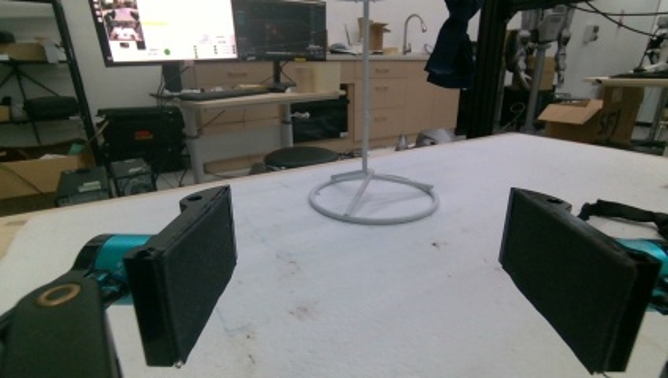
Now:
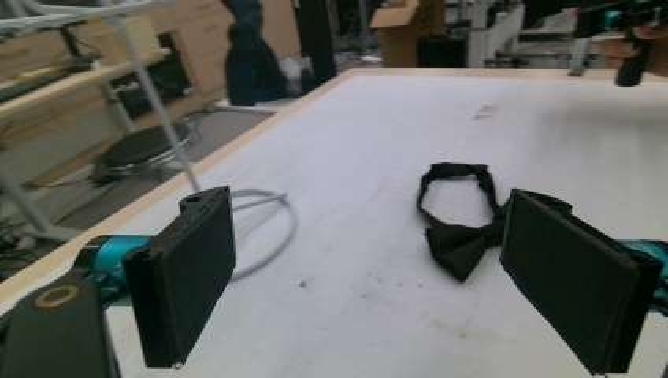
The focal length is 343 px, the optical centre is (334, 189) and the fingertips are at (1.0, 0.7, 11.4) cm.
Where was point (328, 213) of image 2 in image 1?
[471, 209]
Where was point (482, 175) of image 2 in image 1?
[667, 223]
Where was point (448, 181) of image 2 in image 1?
[615, 221]
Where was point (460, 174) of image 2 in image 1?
[634, 218]
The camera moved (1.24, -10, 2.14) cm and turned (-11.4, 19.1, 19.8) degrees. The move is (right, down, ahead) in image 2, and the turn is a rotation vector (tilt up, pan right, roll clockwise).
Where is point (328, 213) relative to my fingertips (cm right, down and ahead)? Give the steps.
Match in image 1: (471, 209)
Lens distortion: small
Without the rotation = (471, 209) rotated by (11.4, -19.1, -19.8) degrees = (340, 116)
Parallax in y = 116 - 213 = -97 px
Pixels from centre = 116 - 189 = -73 px
Depth = (focal length * move down - pixels from centre * move ahead) / parallax = (343 * (-10) - (-73) * 2.14) / (-97) = (-3430 - (-156.22)) / (-97) = -3273.78 / (-97) = 33.8 cm
Right of the camera = (x - centre x) * depth / focal length = (328 - 334) * 33.8 / 343 = -0.6 cm
Down from the camera = (y - centre y) * depth / focal length = (213 - 189) * 33.8 / 343 = 2.4 cm
From the fingertips = (right, down, depth) - fingertips = (-0.6, 2.4, 33.8) - (1.0, 0.7, 11.4) = (-1.6, 1.7, 22.4) cm
Between the fingers? no
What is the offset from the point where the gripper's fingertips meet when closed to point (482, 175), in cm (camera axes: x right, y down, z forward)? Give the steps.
Match in image 1: (667, 223)
Lens distortion: small
Without the rotation = (667, 223) rotated by (11.4, -19.1, -19.8) degrees = (485, 79)
Parallax in y = 79 - 175 = -96 px
Pixels from centre = 79 - 189 = -110 px
Depth = (focal length * move down - pixels from centre * move ahead) / parallax = (343 * (-10) - (-110) * 2.14) / (-96) = (-3430 - (-235.4)) / (-96) = -3194.6 / (-96) = 33.3 cm
Right of the camera = (x - centre x) * depth / focal length = (482 - 334) * 33.3 / 343 = 14.4 cm
Down from the camera = (y - centre y) * depth / focal length = (175 - 189) * 33.3 / 343 = -1.4 cm
From the fingertips = (right, down, depth) - fingertips = (14.4, -1.4, 33.3) - (1.0, 0.7, 11.4) = (13.4, -2.1, 21.9) cm
Between the fingers? no
